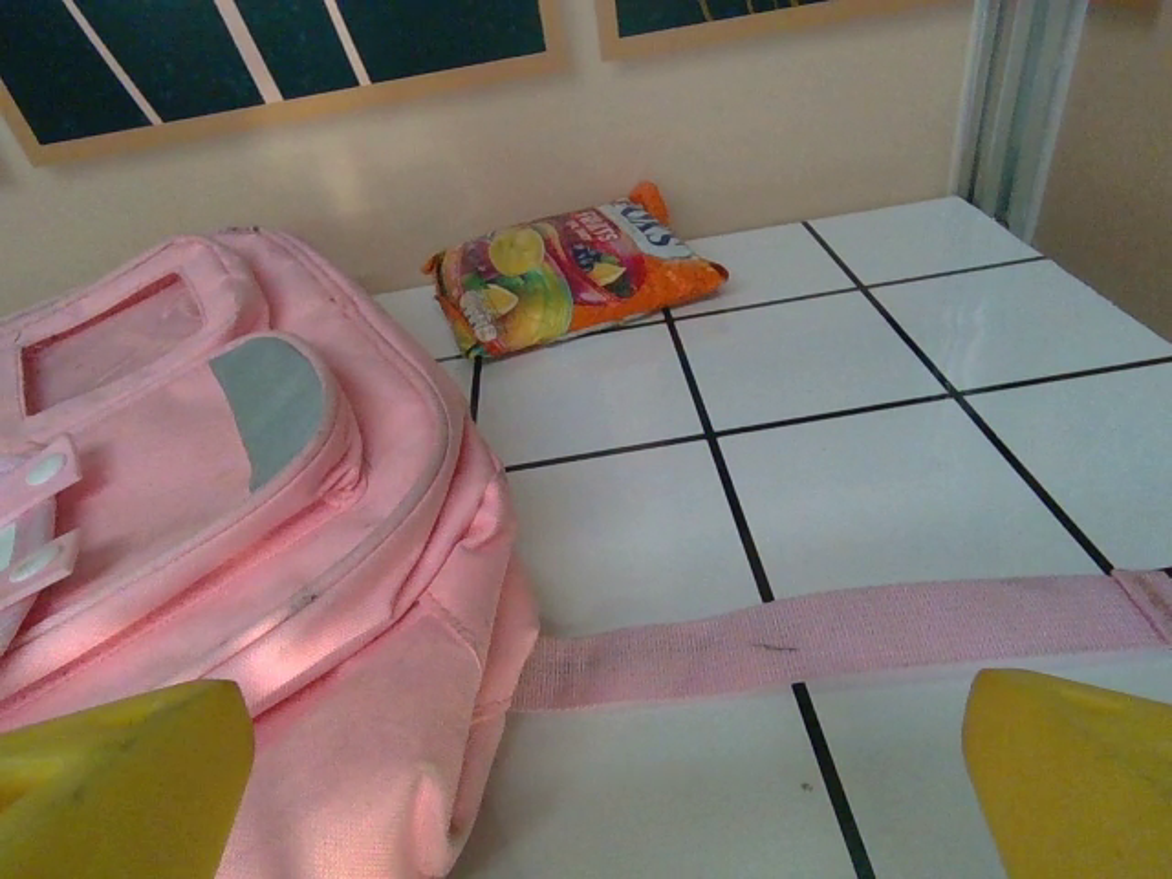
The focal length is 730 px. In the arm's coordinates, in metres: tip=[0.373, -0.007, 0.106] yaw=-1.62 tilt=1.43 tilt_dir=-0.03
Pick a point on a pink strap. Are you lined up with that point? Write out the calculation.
Pink strap: at (823, 630)
Going straight down, the gripper lands: below the image
Error right in the image ≈ 0.054 m
Error up in the image ≈ 0.087 m
Image right, in the arm's axes = (cos(yaw), sin(yaw)) = (cos(-1.62), sin(-1.62)) = (-0.049, -0.999)
Image up, in the arm's axes = (-sin(yaw), cos(yaw)) = (0.999, -0.049)
Move = error right × image right + error up × image up = 0.054 × (-0.049, -0.999) + 0.087 × (0.999, -0.049) = (0.084, -0.058) m
Target = tip + move = (0.373, -0.007) + (0.084, -0.058) = (0.457, -0.065) m
Length of the move = √(0.084² + (-0.058)²) = 0.102 m
Lined up (within 0.02 m)? 0.102 ≥ 0.02, so no
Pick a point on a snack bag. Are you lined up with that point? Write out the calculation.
Snack bag: at (572, 262)
Going straight down, the gripper lands: below the image
Error right in the image ≈ -0.018 m
Error up in the image ≈ 0.304 m
Image right, in the arm's axes = (cos(yaw), sin(yaw)) = (cos(-1.62), sin(-1.62)) = (-0.049, -0.999)
Image up, in the arm's axes = (-sin(yaw), cos(yaw)) = (0.999, -0.049)
Move = error right × image right + error up × image up = -0.018 × (-0.049, -0.999) + 0.304 × (0.999, -0.049) = (0.305, 0.003) m
Target = tip + move = (0.373, -0.007) + (0.305, 0.003) = (0.678, -0.004) m
Length of the move = √(0.305² + 0.003²) = 0.305 m
Lined up (within 0.02 m)? 0.305 ≥ 0.02, so no
